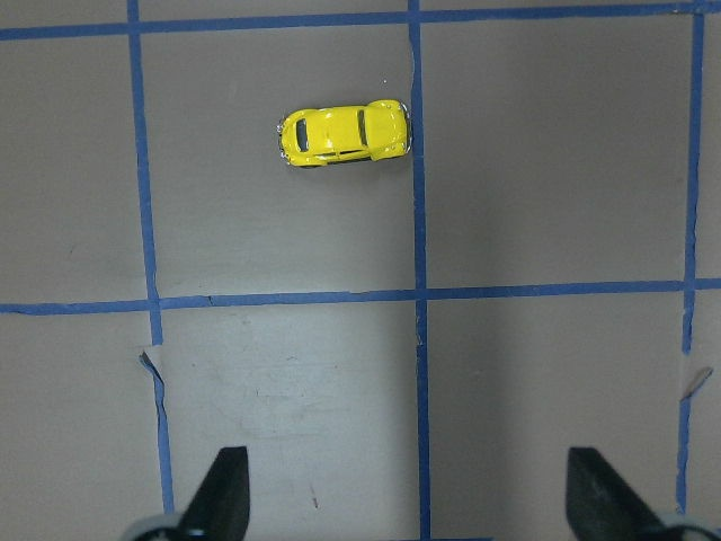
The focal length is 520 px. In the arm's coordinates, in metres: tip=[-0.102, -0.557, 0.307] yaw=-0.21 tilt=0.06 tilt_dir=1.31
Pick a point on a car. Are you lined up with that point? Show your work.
Car: pixel (317, 138)
Going straight down, the gripper lands at: (379, 317)
Offset right in the picture ≈ -0.048 m
Offset up in the picture ≈ 0.152 m
Picture right, in the arm's axes = (cos(yaw), sin(yaw)) = (cos(-0.21), sin(-0.21)) = (0.978, -0.208)
Picture up, in the arm's axes = (-sin(yaw), cos(yaw)) = (0.208, 0.978)
Move = offset right · picture right + offset up · picture up = -0.048 · (0.978, -0.208) + 0.152 · (0.208, 0.978) = (-0.015, 0.159) m
Goal = tip + move = (-0.102, -0.557) + (-0.015, 0.159) = (-0.117, -0.398) m
Length of the move = √((-0.015)² + 0.159²) = 0.160 m
Lined up (within 0.02 m)? 0.160 ≥ 0.02, so no
